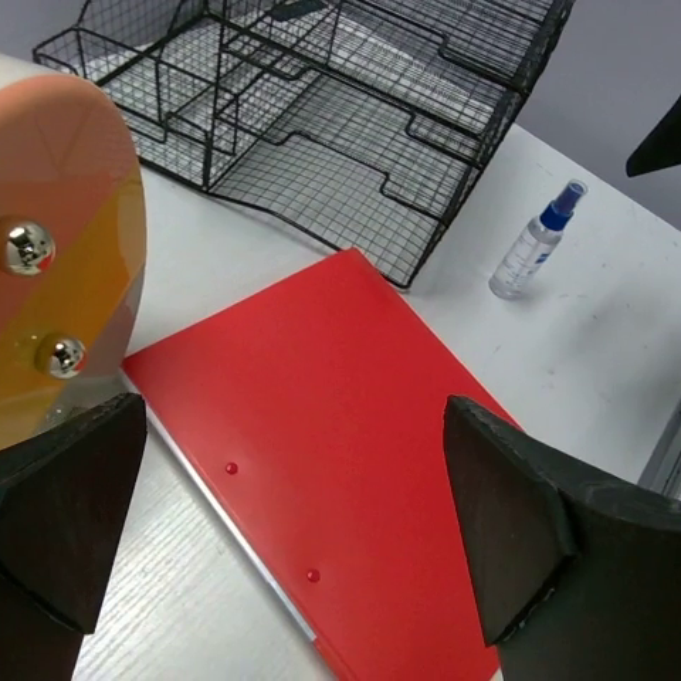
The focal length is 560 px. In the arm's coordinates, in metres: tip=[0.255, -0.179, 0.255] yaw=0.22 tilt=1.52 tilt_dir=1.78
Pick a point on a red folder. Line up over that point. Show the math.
Red folder: pixel (301, 397)
Going straight down, the gripper lands at: (221, 603)
Gap right in the picture ≈ 0.045 m
Gap up in the picture ≈ 0.147 m
Picture right, in the arm's axes = (cos(yaw), sin(yaw)) = (cos(0.22), sin(0.22)) = (0.976, 0.218)
Picture up, in the arm's axes = (-sin(yaw), cos(yaw)) = (-0.218, 0.976)
Move = gap right × picture right + gap up × picture up = 0.045 × (0.976, 0.218) + 0.147 × (-0.218, 0.976) = (0.012, 0.153) m
Target = tip + move = (0.255, -0.179) + (0.012, 0.153) = (0.267, -0.026) m
Length of the move = √(0.012² + 0.153²) = 0.153 m
Lined up before the move (within 0.02 m)? 0.153 ≥ 0.02, so no
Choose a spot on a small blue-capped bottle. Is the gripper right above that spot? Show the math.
Small blue-capped bottle: pixel (541, 237)
Going straight down, the gripper lands at: (221, 603)
Gap right in the picture ≈ 0.240 m
Gap up in the picture ≈ 0.290 m
Picture right, in the arm's axes = (cos(yaw), sin(yaw)) = (cos(0.22), sin(0.22)) = (0.976, 0.218)
Picture up, in the arm's axes = (-sin(yaw), cos(yaw)) = (-0.218, 0.976)
Move = gap right × picture right + gap up × picture up = 0.240 × (0.976, 0.218) + 0.290 × (-0.218, 0.976) = (0.171, 0.335) m
Target = tip + move = (0.255, -0.179) + (0.171, 0.335) = (0.426, 0.156) m
Length of the move = √(0.171² + 0.335²) = 0.376 m
Lined up (within 0.02 m)? 0.376 ≥ 0.02, so no
